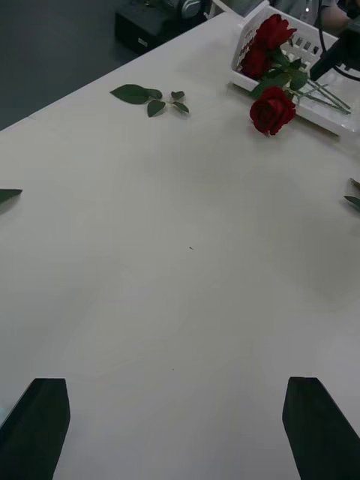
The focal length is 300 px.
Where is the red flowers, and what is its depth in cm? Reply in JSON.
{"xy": [271, 109], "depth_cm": 58.8}
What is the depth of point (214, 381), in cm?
33.6
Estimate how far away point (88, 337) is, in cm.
33.0
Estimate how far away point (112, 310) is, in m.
0.354
